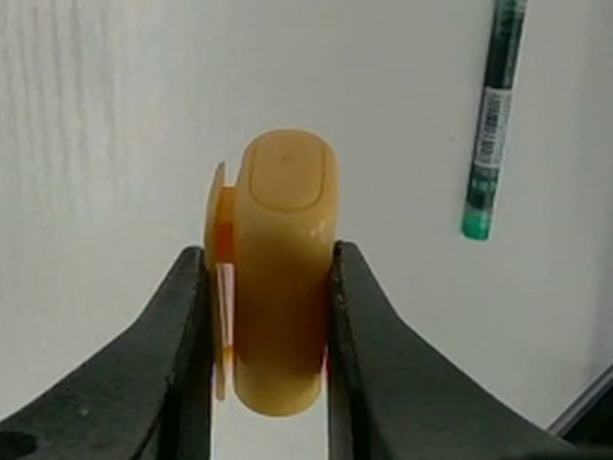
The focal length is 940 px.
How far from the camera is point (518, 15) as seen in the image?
1.096 feet

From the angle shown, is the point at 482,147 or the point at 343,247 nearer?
the point at 343,247

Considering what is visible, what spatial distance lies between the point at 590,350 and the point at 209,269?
0.43 meters

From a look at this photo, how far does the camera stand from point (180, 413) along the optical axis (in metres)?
0.09

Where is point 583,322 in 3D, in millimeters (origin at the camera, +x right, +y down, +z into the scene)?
(145, 48, 503)

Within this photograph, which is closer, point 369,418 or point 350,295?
point 369,418

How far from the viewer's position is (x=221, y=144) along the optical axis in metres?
0.24

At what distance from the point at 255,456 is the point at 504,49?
16.6 centimetres

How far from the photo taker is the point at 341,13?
0.864ft

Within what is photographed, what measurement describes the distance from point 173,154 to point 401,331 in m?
0.13

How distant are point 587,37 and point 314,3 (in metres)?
0.20

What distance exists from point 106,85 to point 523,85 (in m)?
0.21

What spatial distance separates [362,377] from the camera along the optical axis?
94 mm

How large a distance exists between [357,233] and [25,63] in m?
0.14

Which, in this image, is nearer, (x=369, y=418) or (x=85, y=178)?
(x=369, y=418)

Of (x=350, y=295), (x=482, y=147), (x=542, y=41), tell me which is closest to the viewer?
(x=350, y=295)

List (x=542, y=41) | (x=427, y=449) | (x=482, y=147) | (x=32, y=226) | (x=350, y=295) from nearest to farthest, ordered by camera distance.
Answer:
(x=427, y=449) < (x=350, y=295) < (x=32, y=226) < (x=482, y=147) < (x=542, y=41)

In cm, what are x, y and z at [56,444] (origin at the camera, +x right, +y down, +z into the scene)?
(-2.0, 1.7, 7.6)

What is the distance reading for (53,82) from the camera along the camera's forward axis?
0.631 feet

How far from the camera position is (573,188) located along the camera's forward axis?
0.44 meters

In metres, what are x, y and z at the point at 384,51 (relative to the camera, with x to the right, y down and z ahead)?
(0.024, -0.055, 0.286)

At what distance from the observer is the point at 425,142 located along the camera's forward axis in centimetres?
32.1

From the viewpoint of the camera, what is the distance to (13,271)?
0.20 metres
